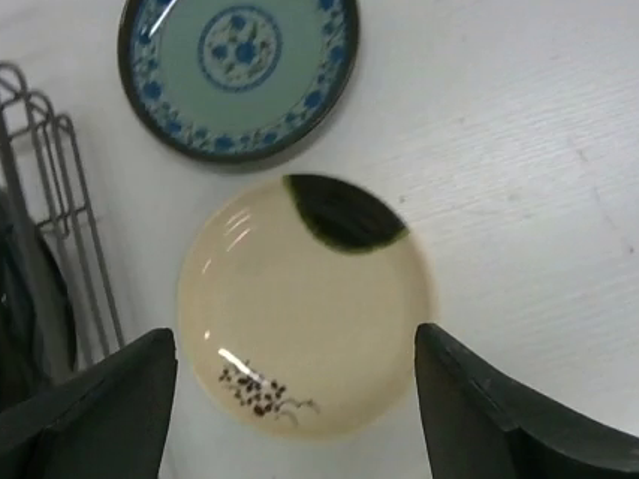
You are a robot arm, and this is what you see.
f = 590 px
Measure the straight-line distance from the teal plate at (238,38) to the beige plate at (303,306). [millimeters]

Around 168 mm

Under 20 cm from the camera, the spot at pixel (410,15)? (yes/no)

No

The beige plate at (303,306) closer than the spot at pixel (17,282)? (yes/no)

No

